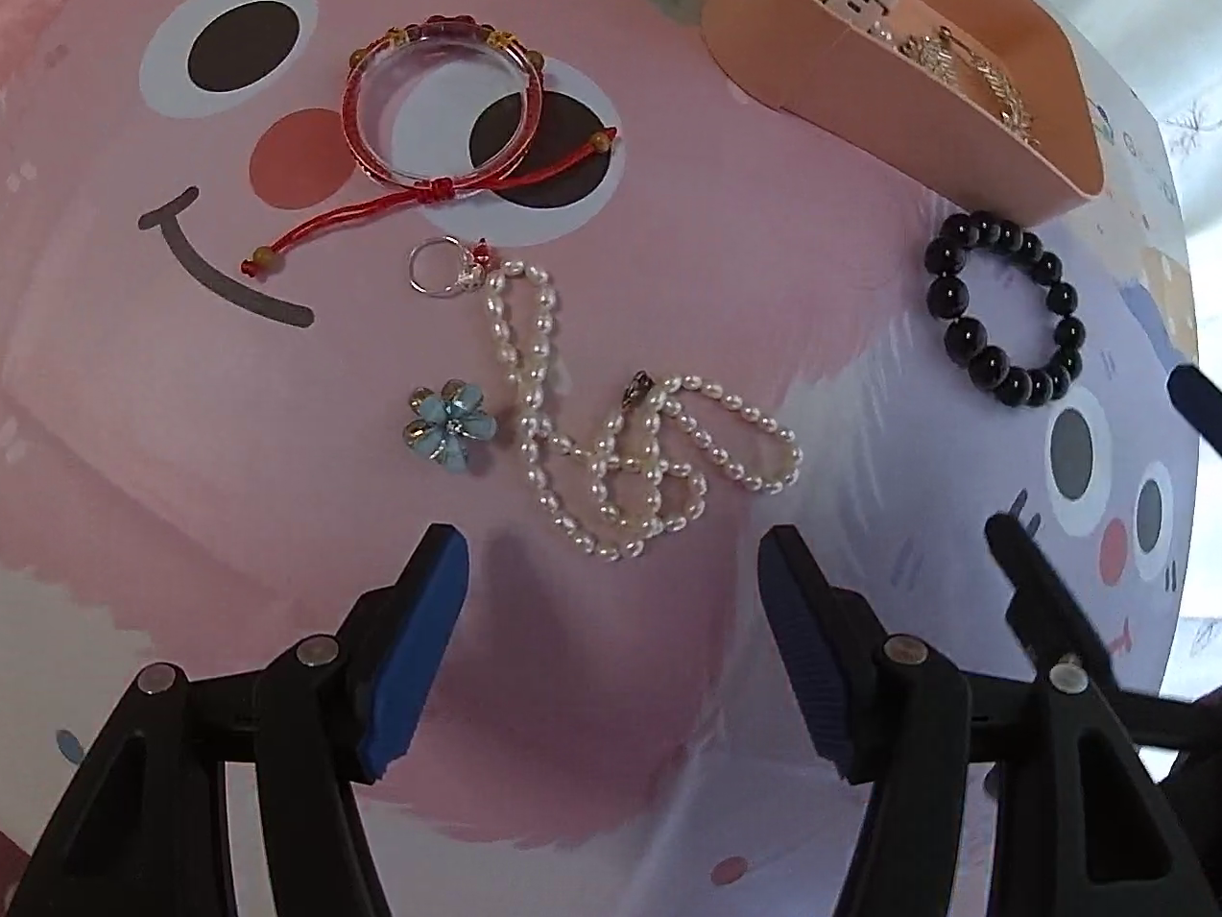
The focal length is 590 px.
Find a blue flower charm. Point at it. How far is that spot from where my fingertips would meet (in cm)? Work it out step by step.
Where the fingertips would meet: at (614, 526), depth ≈ 13.1 cm
Blue flower charm: at (448, 423), depth ≈ 13.2 cm
Ahead = object depth - fingertip depth = 13.2 - 13.1 = 0.1 cm
Right of the fingertips ≈ -3.8 cm
Down from the fingertips ≈ -2.3 cm
Straight-line distance = sqrt(ahead^2 + right^2 + down^2) = sqrt(0.1^2 + (-3.8)^2 + (-2.3)^2) = 4.4 cm
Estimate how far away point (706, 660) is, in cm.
14.8
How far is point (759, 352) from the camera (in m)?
0.168
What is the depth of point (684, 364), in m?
0.161
